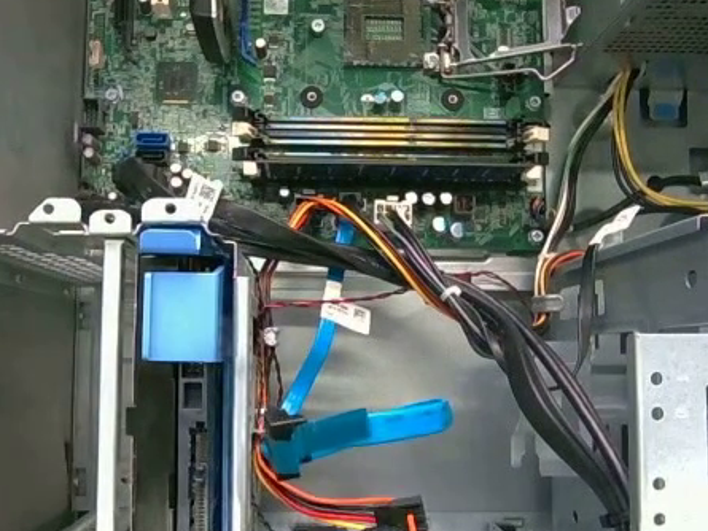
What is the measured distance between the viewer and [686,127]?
36.7 cm

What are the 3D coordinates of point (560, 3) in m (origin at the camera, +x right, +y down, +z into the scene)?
(0.102, -0.129, 0.330)

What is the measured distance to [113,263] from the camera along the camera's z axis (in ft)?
0.606

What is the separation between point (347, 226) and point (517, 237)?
100 millimetres

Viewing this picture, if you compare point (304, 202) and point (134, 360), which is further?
point (304, 202)

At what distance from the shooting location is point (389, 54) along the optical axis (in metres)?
0.345

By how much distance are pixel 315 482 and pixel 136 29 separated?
0.853 feet

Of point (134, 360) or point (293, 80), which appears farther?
point (293, 80)

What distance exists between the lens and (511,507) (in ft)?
1.102

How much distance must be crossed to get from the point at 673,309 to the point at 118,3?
0.299 metres

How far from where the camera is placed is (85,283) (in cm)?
31.7

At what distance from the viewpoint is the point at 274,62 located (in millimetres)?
341

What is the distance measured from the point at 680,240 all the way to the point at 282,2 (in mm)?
234

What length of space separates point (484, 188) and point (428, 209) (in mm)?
33

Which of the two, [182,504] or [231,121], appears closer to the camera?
[182,504]

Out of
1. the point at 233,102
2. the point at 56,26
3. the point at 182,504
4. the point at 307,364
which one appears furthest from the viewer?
the point at 233,102

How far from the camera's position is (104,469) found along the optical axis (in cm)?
17.6

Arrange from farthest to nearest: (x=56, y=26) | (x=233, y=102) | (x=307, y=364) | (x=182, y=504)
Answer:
1. (x=233, y=102)
2. (x=56, y=26)
3. (x=307, y=364)
4. (x=182, y=504)

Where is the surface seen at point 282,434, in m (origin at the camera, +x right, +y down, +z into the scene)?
(-0.027, 0.065, 0.236)

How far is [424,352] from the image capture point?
34.6 cm

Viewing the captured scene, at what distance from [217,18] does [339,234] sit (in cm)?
10.7

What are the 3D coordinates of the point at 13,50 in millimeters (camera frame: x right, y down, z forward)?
(-131, -83, 240)

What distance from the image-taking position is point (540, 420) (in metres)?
0.223
